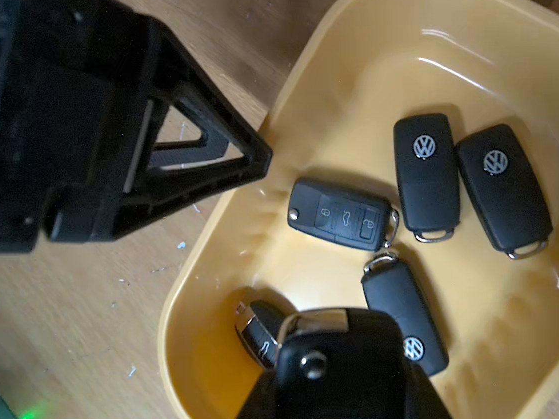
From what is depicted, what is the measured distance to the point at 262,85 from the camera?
24.0 centimetres

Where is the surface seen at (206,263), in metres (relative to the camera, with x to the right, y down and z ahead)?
(-0.037, 0.027, 0.190)

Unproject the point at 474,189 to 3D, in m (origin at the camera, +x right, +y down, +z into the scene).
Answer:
(0.108, -0.010, 0.170)

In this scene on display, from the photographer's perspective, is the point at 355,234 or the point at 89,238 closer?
the point at 89,238

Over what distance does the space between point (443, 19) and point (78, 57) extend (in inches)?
6.29

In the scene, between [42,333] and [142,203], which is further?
[42,333]

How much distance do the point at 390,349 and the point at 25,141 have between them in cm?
9.8

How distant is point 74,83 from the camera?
3.59 inches

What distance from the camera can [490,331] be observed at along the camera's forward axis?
0.588 ft

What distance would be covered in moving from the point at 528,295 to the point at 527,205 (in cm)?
4.6

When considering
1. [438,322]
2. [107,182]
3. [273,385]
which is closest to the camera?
[273,385]

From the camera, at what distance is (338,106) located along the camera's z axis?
203 millimetres

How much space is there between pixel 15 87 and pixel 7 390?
0.36m

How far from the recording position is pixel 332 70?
176mm

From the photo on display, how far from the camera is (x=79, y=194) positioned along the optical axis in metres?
0.10

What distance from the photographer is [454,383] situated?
186 mm

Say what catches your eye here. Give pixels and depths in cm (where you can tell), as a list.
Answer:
- end wall [195,350]: 20.3 cm
- held key [405,313]

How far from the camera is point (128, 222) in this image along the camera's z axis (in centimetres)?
12.1
